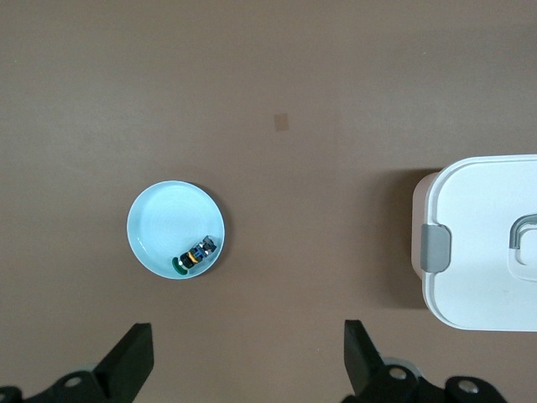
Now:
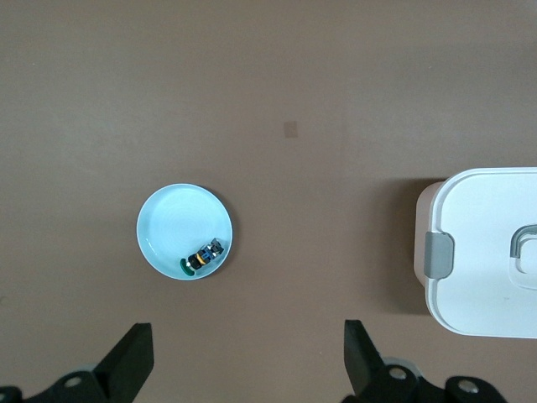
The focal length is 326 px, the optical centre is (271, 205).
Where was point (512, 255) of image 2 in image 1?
[511, 246]
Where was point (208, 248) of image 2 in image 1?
[200, 246]
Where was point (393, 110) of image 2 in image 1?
[386, 99]
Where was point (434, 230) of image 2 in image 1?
[430, 222]
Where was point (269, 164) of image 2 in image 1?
[261, 159]
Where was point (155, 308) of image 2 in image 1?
[149, 308]
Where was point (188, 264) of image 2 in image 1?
[180, 263]
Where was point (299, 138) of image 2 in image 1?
[290, 131]
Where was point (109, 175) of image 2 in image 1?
[97, 174]
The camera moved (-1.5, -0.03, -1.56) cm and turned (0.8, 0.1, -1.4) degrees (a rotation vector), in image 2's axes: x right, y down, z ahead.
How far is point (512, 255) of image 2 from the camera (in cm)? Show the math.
Match in image 1: (511, 246)
Lens distortion: small
Without the rotation = (511, 246) rotated by (-0.8, -0.1, 1.4) degrees = (509, 256)
Parallax in x = 509 - 512 = -3 px, too small to triangulate
Depth ≈ 43.8 cm
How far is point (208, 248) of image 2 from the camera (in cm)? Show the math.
Match in image 1: (200, 246)
Lens distortion: small
Without the rotation = (200, 246) rotated by (-0.8, -0.1, 1.4) degrees = (198, 249)
Parallax in x = 198 - 208 = -10 px
Pixels from centre = 198 - 271 = -73 px
Depth = (focal length × move right - pixels from centre × move ahead) / parallax = (326 × (-1.5) - (-73) × (-1.56)) / (-10) = (-489 - 113.88) / (-10) = -602.88 / (-10) = 60.3 cm
